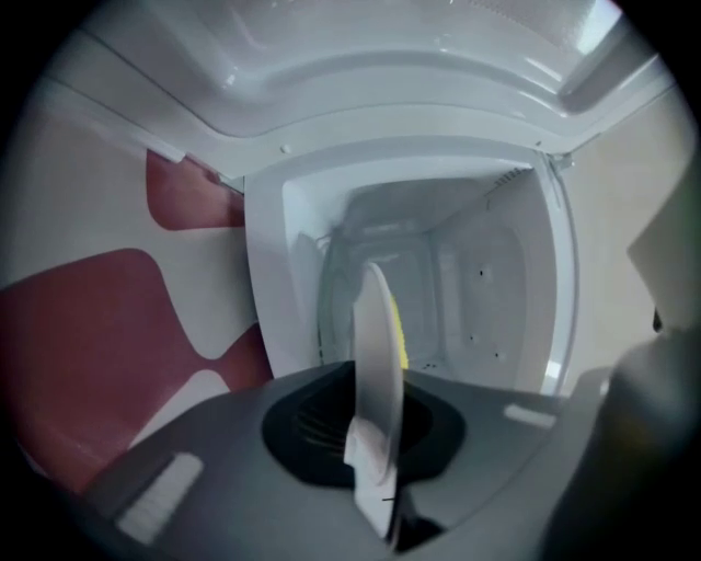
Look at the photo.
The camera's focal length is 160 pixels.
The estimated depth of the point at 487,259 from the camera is 176 millimeters.
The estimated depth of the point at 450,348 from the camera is 295 millimeters.
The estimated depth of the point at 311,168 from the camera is 78 millimeters.
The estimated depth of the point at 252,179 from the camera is 75 millimeters.
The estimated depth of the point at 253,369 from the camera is 90 millimeters.
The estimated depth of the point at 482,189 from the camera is 116 millimeters.
